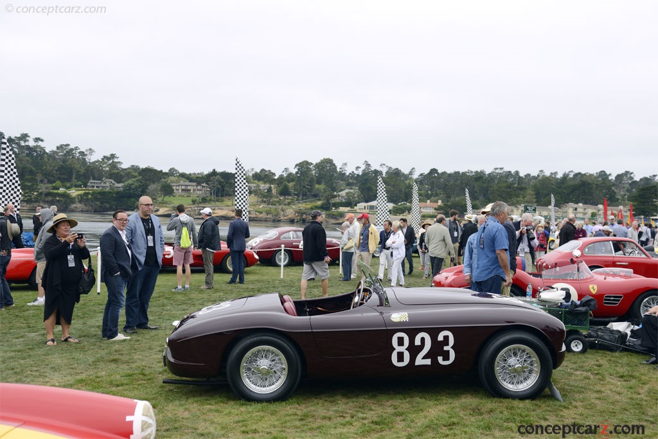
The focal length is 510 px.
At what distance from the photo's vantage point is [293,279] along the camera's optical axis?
13.7 m

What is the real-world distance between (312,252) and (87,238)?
86.0ft

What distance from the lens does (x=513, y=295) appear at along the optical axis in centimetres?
884

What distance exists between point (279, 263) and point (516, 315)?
12.5 metres

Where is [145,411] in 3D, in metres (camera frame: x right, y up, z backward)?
(-1.03, -1.08, -2.88)

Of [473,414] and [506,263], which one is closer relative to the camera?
[473,414]

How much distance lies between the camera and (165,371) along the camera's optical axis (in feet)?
19.0

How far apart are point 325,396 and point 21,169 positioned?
7607 centimetres

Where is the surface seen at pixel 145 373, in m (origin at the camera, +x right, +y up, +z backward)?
(-2.05, -1.71, -5.74)

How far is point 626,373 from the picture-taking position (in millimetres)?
5867

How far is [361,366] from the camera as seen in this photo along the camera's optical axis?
4.93 m

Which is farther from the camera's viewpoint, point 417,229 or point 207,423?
point 417,229

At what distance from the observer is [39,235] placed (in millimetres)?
9305

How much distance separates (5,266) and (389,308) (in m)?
7.46

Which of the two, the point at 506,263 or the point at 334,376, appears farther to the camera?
the point at 506,263

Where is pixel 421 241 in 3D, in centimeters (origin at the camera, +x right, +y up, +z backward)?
(292, -71, -1620)

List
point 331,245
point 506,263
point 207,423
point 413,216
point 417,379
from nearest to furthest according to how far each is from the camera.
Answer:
point 207,423, point 417,379, point 506,263, point 331,245, point 413,216

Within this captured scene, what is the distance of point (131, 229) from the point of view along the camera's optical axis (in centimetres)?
746

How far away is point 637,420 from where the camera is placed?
4.52 metres

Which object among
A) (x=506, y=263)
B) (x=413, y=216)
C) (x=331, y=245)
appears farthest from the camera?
(x=413, y=216)

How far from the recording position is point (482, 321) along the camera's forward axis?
16.4 feet

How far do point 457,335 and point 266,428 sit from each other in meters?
1.98

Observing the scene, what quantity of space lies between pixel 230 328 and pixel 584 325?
4.69 m
